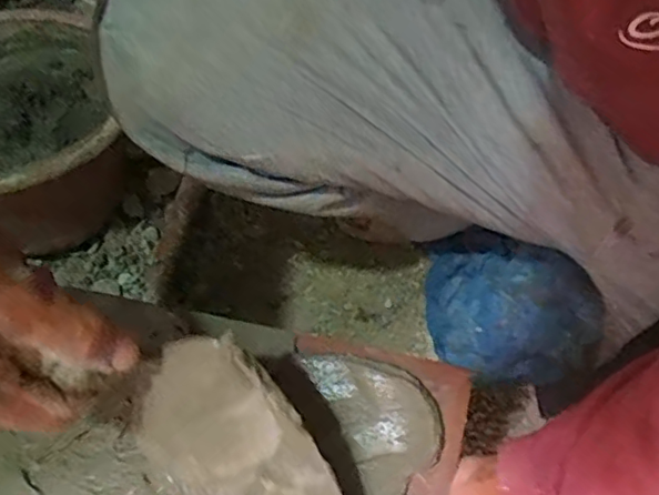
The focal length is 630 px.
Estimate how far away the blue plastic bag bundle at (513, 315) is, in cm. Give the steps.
Edge pixels: (425, 305), (604, 306)
Physical size ~ 16.7 cm
Size in pixels = sqrt((604 - 425)**2 + (306 - 305)**2) = 179 px
Distance = focal length * physical size / size in pixels = 630 * 16.7 / 179 = 58.8 cm
